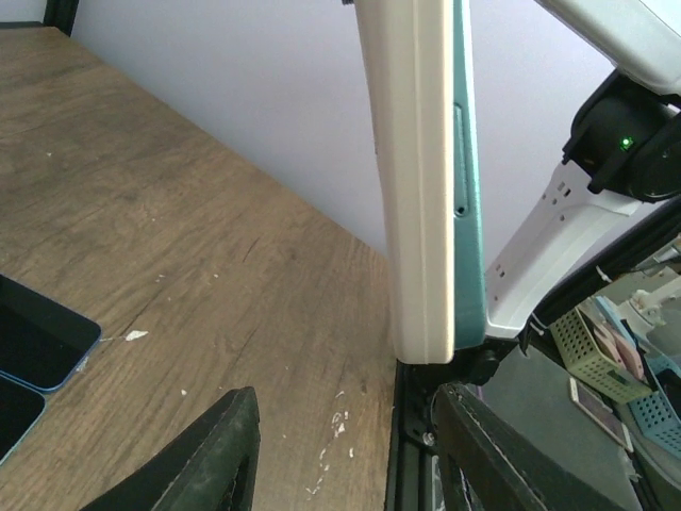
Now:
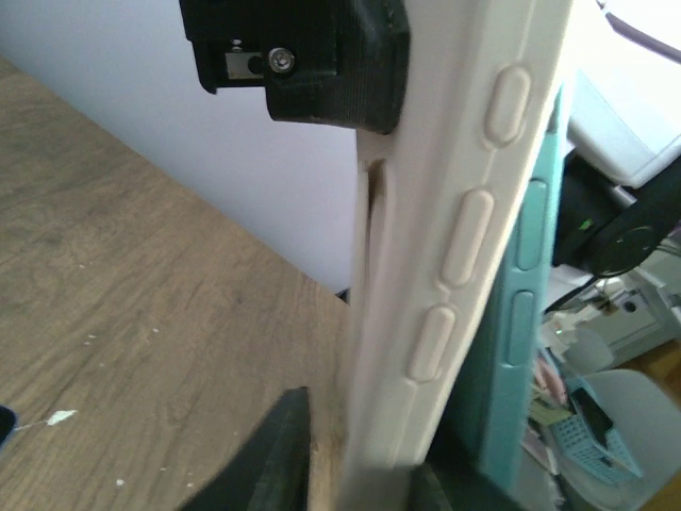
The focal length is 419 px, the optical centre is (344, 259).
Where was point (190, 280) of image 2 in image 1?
[248, 237]
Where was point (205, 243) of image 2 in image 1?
[263, 206]
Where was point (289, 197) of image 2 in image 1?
[342, 165]
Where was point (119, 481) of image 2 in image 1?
[183, 391]
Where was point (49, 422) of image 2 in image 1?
[127, 338]
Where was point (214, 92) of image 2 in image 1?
moved
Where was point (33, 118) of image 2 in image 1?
[115, 101]
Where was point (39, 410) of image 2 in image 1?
[120, 328]
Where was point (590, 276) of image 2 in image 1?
[637, 203]
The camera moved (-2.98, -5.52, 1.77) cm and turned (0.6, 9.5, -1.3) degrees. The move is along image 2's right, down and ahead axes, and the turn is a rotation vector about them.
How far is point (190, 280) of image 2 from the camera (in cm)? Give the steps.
Same point in image 1: (248, 237)
Lens distortion: small
Corrected for the turn = (248, 237) rotated by (-0.6, -9.5, 1.3) degrees = (172, 237)
Parallax in y = 237 − 280 = -43 px
Pixels from centre = 237 − 259 = -22 px
Depth = (focal length × move down − pixels from centre × move ahead) ÷ parallax = (419 × (-5.52) − (-22) × 1.77) ÷ (-43) = (-2312.88 − (-38.94)) ÷ (-43) = -2273.94 ÷ (-43) = 52.9 cm
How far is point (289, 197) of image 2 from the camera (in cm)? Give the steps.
Same point in image 1: (342, 165)
Lens distortion: small
Corrected for the turn = (342, 165) rotated by (-0.6, -9.5, 1.3) degrees = (274, 167)
Parallax in y = 167 − 197 = -30 px
Pixels from centre = 167 − 259 = -92 px
Depth = (focal length × move down − pixels from centre × move ahead) ÷ parallax = (419 × (-5.52) − (-92) × 1.77) ÷ (-30) = (-2312.88 − (-162.84)) ÷ (-30) = -2150.04 ÷ (-30) = 71.7 cm
